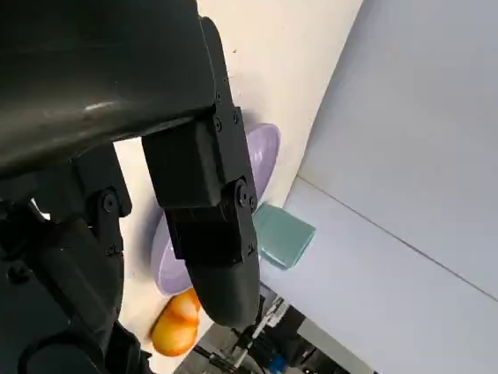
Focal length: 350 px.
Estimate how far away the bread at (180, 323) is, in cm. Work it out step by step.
Actual size: about 5.9 cm
Edge pixels: (161, 311), (197, 334)
Apparent size = sqrt((197 - 161)^2 + (334 - 311)^2) = 43 px
Depth = focal length * actual size / apparent size = 350 * 5.9 / 43 = 48.0 cm
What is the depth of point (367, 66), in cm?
50.0
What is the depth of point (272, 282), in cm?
92.7
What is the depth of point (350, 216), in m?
0.649
